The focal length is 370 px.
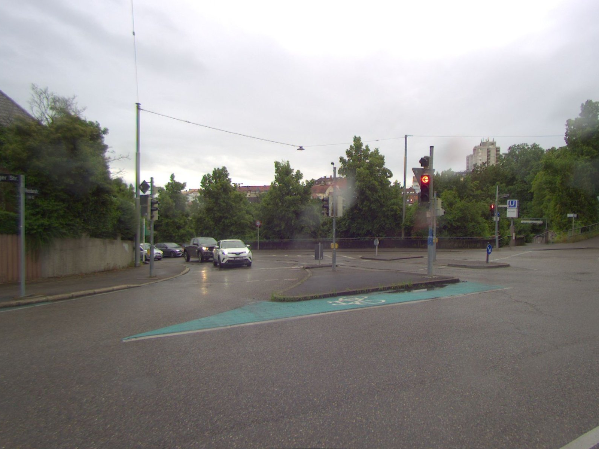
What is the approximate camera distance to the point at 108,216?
686 inches

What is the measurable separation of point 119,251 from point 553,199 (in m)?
34.2

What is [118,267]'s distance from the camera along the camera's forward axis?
18478 mm

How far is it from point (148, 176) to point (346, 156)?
76.7 feet

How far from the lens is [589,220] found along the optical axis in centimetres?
3285

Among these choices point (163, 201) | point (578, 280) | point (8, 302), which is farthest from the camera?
point (163, 201)

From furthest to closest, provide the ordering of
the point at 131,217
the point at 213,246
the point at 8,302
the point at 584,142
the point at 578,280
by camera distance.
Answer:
the point at 584,142, the point at 213,246, the point at 131,217, the point at 578,280, the point at 8,302

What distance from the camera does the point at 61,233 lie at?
1455 cm

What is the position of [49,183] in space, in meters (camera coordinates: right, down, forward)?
(-8.80, -1.40, 13.45)

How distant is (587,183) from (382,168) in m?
16.9

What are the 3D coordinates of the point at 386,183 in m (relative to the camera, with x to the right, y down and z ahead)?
(8.23, -3.71, 34.28)

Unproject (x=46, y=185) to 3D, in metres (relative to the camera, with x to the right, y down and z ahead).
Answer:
(-8.89, -1.31, 13.41)

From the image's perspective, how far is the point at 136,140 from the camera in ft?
69.6

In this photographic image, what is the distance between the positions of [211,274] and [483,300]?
33.8 feet

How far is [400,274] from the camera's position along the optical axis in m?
11.5

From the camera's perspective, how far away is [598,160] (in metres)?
31.1

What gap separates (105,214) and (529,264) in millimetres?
17946

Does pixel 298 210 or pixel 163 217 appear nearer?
pixel 298 210

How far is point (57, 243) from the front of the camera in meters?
14.6

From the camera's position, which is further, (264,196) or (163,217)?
(163,217)

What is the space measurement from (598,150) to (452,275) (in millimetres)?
30561

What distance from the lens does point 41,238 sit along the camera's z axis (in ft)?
45.2

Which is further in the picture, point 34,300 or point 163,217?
point 163,217
